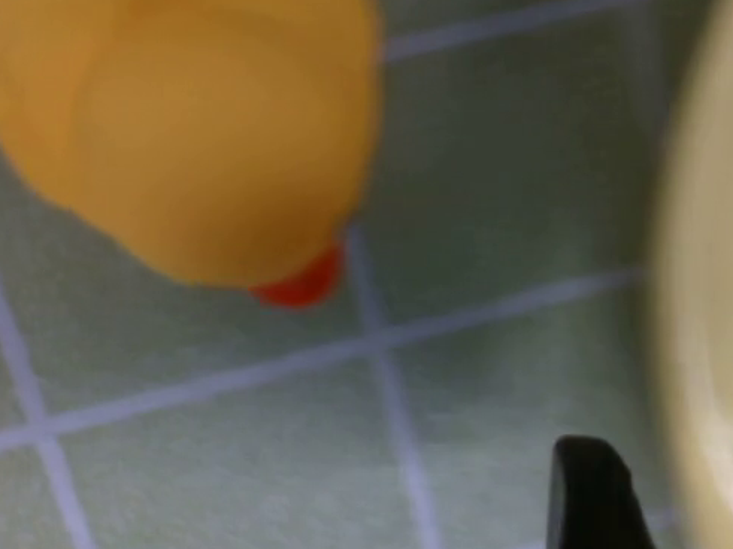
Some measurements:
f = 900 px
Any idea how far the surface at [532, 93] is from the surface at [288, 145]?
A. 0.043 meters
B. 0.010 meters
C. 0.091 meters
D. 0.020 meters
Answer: A
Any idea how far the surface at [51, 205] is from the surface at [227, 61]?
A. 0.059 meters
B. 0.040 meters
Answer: B
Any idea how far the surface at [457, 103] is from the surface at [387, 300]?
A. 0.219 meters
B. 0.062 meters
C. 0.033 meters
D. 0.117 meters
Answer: C
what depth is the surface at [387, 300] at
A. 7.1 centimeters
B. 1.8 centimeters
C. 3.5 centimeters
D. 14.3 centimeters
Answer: D
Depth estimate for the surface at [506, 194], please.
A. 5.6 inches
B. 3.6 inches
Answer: A
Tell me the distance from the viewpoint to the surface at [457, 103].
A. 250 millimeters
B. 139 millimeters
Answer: B
